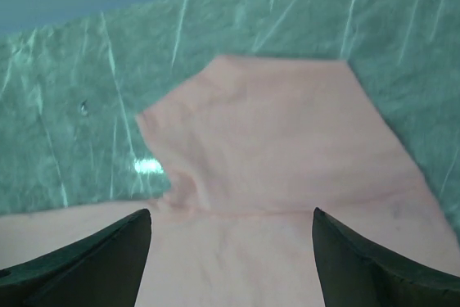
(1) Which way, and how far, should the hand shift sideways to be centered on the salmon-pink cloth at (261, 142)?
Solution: right: 2.2 cm
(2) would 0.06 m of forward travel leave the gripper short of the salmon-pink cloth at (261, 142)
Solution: yes
